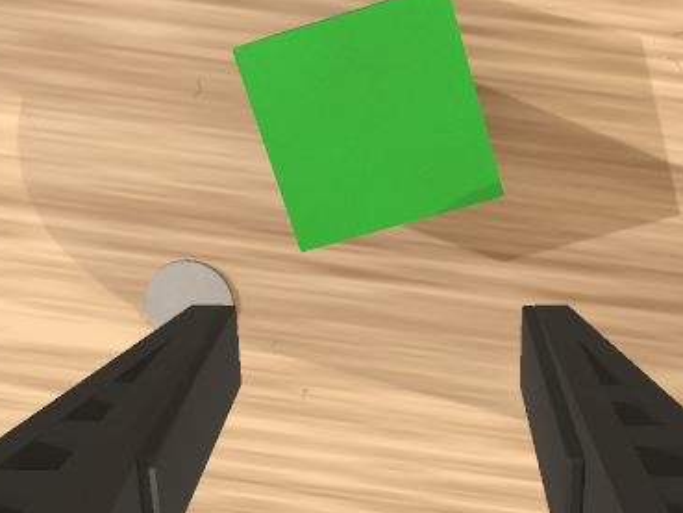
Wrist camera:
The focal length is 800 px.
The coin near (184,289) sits 23.5 centimeters from the camera.
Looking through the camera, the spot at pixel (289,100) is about 16.9 centimeters away.
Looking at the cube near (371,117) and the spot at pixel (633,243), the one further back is the spot at pixel (633,243).
